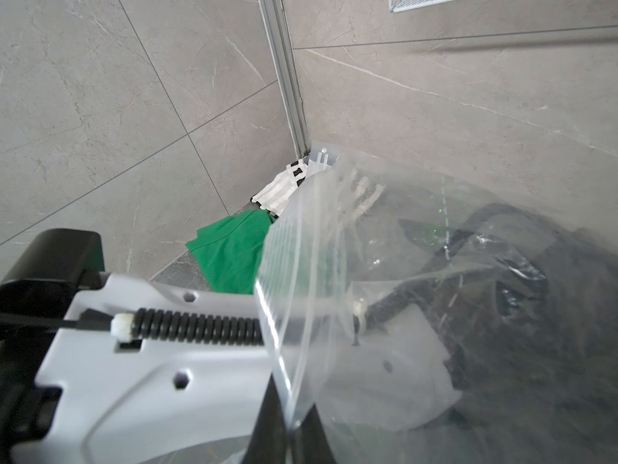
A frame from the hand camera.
**What is the distance between the camera and the surface at 218,97?**
55.4cm

**What is the distance between the camera and the surface at 192,254?**
53.2cm

**What is the distance between the camera and the surface at 82,428?**
7.3cm

**What is the distance between the camera and the surface at 94,282?**
11.0cm

**What is the distance between the camera and the surface at 44,366?**
7.8cm

